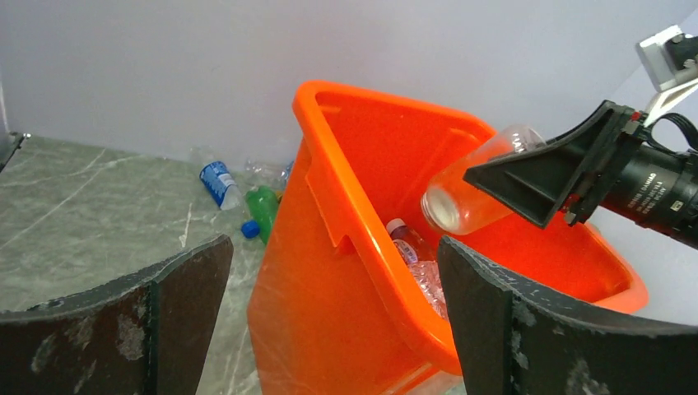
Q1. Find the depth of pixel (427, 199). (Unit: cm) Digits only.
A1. 37.3

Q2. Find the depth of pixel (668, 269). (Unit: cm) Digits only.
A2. 70.8

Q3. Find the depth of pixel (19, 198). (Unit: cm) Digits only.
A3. 54.3

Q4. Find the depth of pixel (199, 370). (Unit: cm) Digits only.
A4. 12.0

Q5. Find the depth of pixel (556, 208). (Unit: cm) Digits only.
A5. 26.6

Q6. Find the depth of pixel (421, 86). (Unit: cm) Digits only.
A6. 74.9

